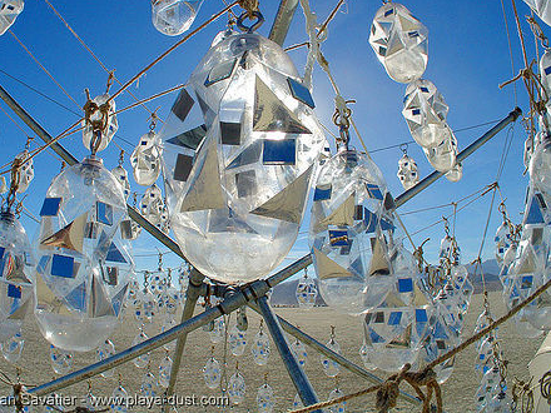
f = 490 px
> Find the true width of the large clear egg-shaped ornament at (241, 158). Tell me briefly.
The large clear egg-shaped ornament at (241, 158) is approximately 15.2 cm in width.
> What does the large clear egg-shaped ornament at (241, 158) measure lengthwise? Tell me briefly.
The longest side of the large clear egg-shaped ornament at (241, 158) is approximately 25.5 cm.
